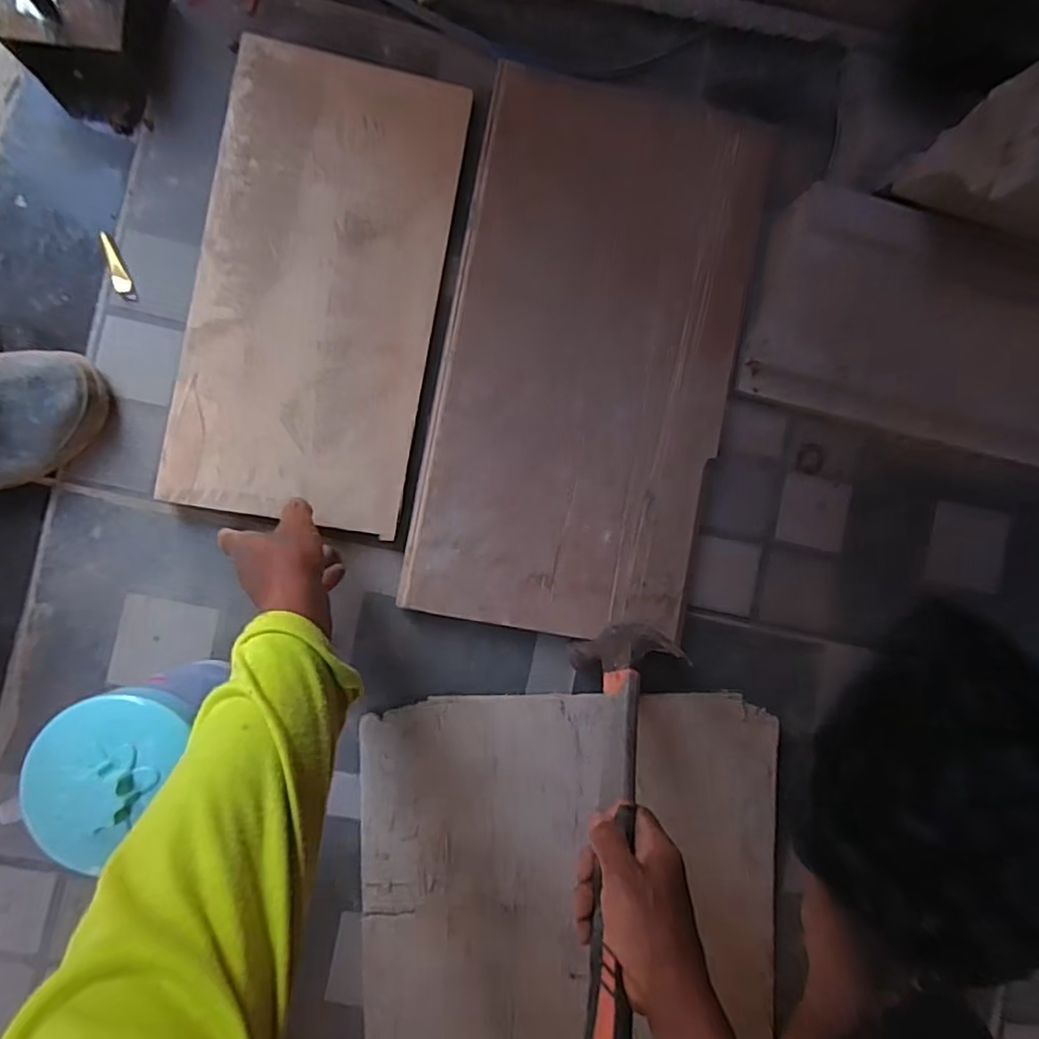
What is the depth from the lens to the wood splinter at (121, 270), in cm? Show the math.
Edges: (99, 232), (131, 301)
Real size across the view ≈ 7.0 cm
Size in the image = √((131 - 99)² + (301 - 232)²) = 76 px
Focal length ≈ 600 px
Depth = focal length · real size / size in the image = 600 · 7.0 / 76 = 55.3 cm
